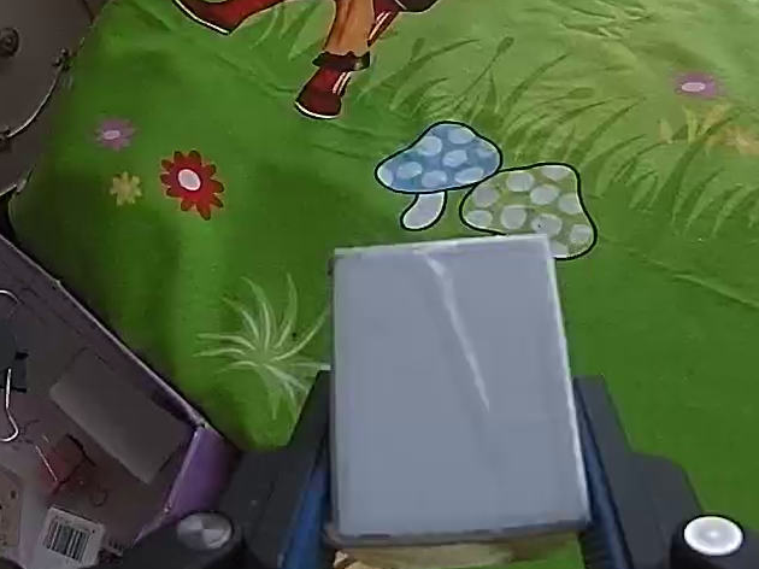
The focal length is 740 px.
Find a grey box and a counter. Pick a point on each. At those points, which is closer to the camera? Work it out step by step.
Grey box: pixel (454, 388), depth ≈ 9.7 cm
Counter: pixel (694, 294), depth ≈ 27.2 cm
Compare the depths: 9.7 < 27.2
Closer: grey box
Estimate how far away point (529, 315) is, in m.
0.103
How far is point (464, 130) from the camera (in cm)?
34.7
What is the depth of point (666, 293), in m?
0.274
